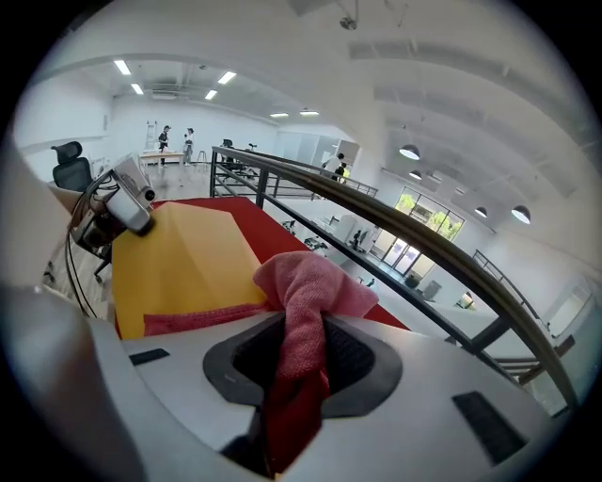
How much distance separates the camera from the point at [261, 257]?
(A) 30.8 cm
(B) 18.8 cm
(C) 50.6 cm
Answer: (A) 30.8 cm
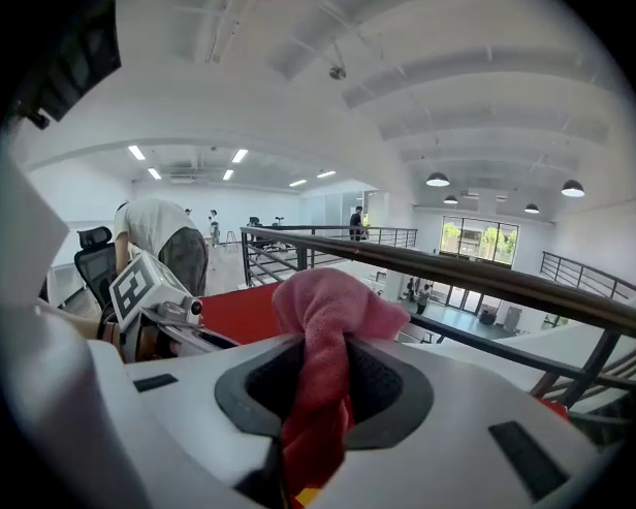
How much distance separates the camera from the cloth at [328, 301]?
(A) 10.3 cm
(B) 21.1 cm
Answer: (A) 10.3 cm
